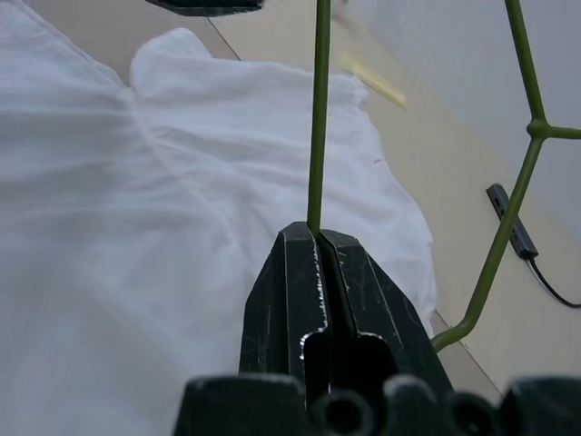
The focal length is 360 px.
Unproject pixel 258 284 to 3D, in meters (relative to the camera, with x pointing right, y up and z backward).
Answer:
(-0.006, -0.013, -0.070)

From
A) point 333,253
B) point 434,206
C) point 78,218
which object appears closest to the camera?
point 333,253

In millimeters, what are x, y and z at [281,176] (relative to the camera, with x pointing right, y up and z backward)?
(-5, 33, -306)

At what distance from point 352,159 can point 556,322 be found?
11.80 inches

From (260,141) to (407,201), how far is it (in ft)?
0.569

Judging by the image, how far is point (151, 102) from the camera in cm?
26.8

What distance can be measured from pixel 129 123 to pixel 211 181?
7.0cm

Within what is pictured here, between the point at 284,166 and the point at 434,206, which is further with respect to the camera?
the point at 434,206

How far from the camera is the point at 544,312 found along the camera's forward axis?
406 millimetres

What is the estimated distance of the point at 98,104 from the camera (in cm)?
24.4

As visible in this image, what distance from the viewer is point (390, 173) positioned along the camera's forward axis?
0.403 metres

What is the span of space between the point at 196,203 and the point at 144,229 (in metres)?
0.044

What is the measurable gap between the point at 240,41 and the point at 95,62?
0.615ft

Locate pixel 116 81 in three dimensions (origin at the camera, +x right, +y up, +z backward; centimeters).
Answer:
(-12.6, 9.9, -26.1)

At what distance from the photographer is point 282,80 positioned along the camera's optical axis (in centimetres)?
36.2

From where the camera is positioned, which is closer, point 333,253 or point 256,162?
point 333,253

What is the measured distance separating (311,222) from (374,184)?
0.292m

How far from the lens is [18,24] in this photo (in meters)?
0.245

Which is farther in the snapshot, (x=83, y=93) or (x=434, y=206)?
(x=434, y=206)

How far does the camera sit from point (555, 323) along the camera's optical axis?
1.322 feet

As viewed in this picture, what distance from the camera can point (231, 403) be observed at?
45mm

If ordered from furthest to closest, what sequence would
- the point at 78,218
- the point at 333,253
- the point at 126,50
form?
1. the point at 126,50
2. the point at 78,218
3. the point at 333,253

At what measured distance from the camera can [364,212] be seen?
34.0 centimetres
